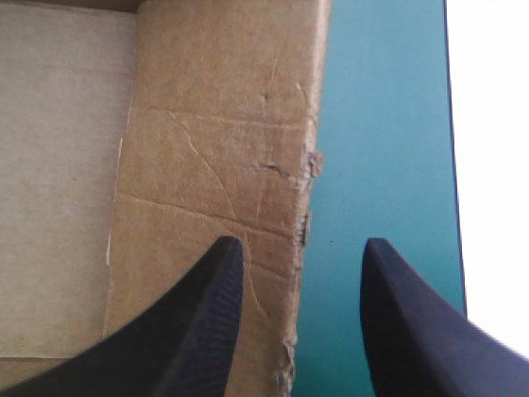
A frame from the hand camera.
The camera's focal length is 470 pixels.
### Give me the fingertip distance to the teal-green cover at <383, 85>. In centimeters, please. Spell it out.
Fifteen centimetres

